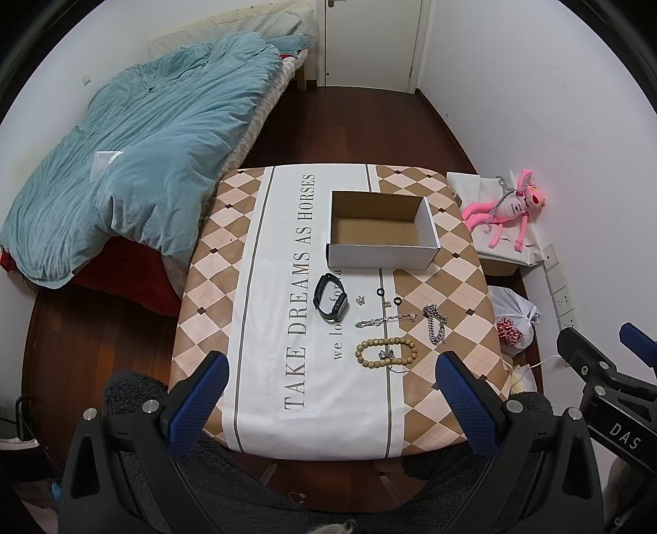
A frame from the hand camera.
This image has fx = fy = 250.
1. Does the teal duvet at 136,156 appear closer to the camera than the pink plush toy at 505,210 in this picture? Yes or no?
yes
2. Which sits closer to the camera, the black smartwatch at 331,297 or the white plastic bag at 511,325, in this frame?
the black smartwatch
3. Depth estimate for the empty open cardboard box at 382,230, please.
roughly 47.4 centimeters
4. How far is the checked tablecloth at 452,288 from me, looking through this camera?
roughly 42.0 centimeters
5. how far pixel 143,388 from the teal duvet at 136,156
roughly 44.1 centimeters
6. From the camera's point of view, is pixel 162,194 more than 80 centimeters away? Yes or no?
no
